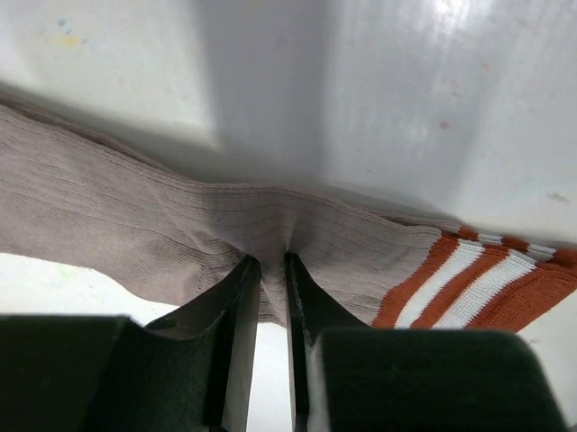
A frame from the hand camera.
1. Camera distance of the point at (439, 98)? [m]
Depth: 0.091 meters.
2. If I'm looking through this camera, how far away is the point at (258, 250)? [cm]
13.6 centimeters from the camera.
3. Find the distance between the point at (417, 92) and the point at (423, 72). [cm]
The distance is about 0.5 centimeters.
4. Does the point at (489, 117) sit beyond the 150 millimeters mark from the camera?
No
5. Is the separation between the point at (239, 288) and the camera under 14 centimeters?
Yes
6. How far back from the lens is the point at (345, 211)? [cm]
The depth is 12.1 centimeters.
